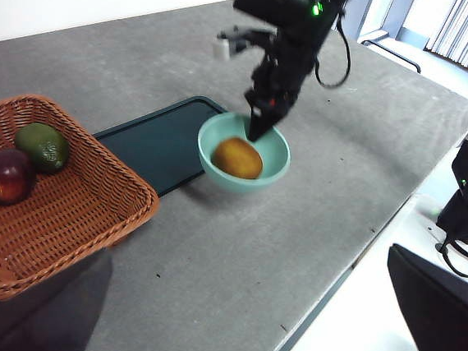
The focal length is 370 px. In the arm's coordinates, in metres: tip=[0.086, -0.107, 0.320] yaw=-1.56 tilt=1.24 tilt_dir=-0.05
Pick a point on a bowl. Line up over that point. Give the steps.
Bowl: at (265, 177)
Spot straight below the gripper: below the image
Error right in the image: about 0.056 m
Error up in the image: about 0.312 m
Image right, in the arm's axes = (cos(yaw), sin(yaw)) = (cos(-1.56), sin(-1.56)) = (0.011, -1.000)
Image up, in the arm's axes = (-sin(yaw), cos(yaw)) = (1.000, 0.011)
Move = error right * image right + error up * image up = 0.056 * (0.011, -1.000) + 0.312 * (1.000, 0.011) = (0.313, -0.053) m
Goal = tip + move = (0.086, -0.107) + (0.313, -0.053) = (0.399, -0.160) m
Length of the move = sqrt(0.313^2 + (-0.053)^2) = 0.317 m
Lined up already (within 0.02 m)? 0.317 >= 0.02, so no
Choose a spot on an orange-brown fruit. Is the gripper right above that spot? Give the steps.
Orange-brown fruit: at (237, 159)
Spot straight below the gripper: below the image
Error right in the image: about 0.015 m
Error up in the image: about 0.328 m
Image right, in the arm's axes = (cos(yaw), sin(yaw)) = (cos(-1.56), sin(-1.56)) = (0.011, -1.000)
Image up, in the arm's axes = (-sin(yaw), cos(yaw)) = (1.000, 0.011)
Move = error right * image right + error up * image up = 0.015 * (0.011, -1.000) + 0.328 * (1.000, 0.011) = (0.328, -0.011) m
Goal = tip + move = (0.086, -0.107) + (0.328, -0.011) = (0.414, -0.118) m
Length of the move = sqrt(0.328^2 + (-0.011)^2) = 0.328 m
Lined up (within 0.02 m)? 0.328 >= 0.02, so no
